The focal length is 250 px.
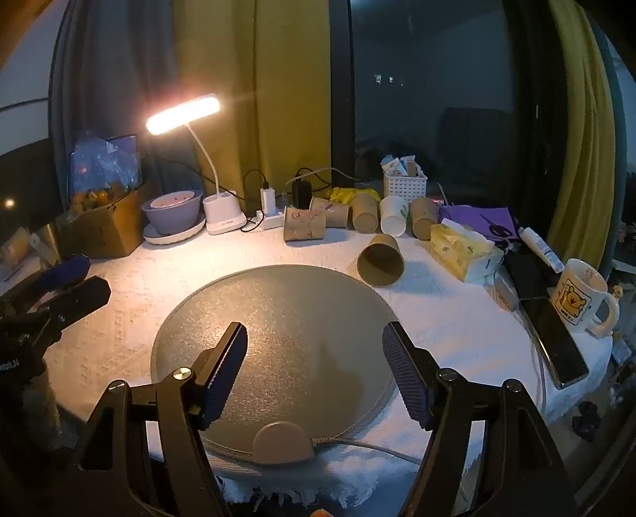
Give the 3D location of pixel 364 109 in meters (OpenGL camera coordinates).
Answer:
(0.138, 0.413, -0.569)

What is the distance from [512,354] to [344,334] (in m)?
0.223

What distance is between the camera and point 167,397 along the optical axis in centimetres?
5.6

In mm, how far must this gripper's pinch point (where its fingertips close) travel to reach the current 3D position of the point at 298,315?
188

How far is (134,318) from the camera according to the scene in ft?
0.984

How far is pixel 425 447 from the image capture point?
0.153 meters

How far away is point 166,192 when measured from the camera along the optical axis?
61.9 cm

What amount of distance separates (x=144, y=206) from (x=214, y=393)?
0.599 m

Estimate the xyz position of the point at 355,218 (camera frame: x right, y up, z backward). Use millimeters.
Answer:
(88, 89, -510)

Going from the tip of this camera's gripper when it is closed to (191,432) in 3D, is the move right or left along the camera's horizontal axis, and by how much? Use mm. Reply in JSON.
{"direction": "left", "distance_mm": 33}

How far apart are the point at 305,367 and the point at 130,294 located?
342mm

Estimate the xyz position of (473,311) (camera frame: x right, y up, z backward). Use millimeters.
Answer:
(226, -73, -288)

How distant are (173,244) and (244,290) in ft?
0.929

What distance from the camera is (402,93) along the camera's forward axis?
0.558 meters

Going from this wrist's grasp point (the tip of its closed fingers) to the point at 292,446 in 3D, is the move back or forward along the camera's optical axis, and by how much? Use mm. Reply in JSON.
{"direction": "forward", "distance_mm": 29}

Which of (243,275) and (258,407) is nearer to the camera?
(258,407)

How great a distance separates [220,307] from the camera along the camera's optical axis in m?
0.330

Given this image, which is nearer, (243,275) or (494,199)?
(243,275)

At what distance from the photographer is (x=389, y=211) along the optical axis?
494mm

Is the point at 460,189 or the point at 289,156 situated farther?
the point at 460,189

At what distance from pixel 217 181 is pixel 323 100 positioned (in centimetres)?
32.6

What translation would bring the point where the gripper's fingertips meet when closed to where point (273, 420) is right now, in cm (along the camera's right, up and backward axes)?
(-3.8, -10.9, -5.9)

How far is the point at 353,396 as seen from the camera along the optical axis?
0.684 ft

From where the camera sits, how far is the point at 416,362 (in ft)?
0.256

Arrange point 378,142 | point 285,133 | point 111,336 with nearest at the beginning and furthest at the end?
point 111,336
point 285,133
point 378,142

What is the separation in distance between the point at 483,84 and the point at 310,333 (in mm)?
1011

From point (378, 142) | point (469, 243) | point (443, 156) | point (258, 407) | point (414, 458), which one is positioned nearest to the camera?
point (414, 458)
